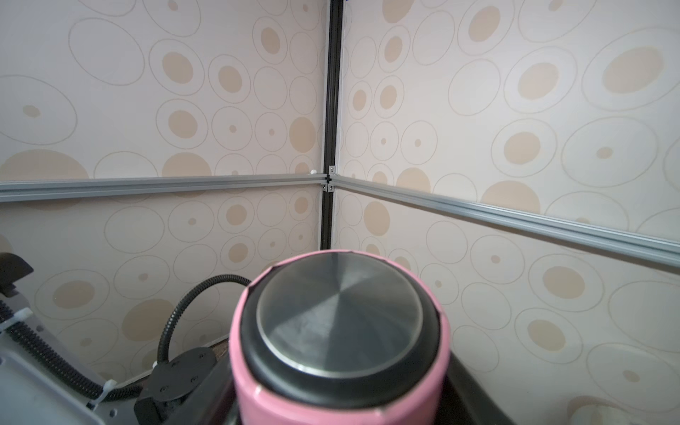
please estimate depth for point (x=312, y=55)
Report lengths in millimetres. Roughly 750 mm from the viewpoint.
Is the separation between the steel lid at pixel (x=340, y=312) and the camera under 200 mm? Yes or no? Yes
Which is closer: point (x=301, y=293), point (x=554, y=298)? Point (x=301, y=293), by the look of it.
Which one is closer to the lens, point (x=417, y=73) or point (x=135, y=181), in this image? That would be point (x=135, y=181).
So how far away from us is point (x=88, y=362) in this picture, in millimetres? The camera is 536 mm from point (x=88, y=362).
Please estimate how far the steel lid at pixel (x=340, y=312) lies from point (x=301, y=293). Report lengths in millimetres. Approximately 14 mm.
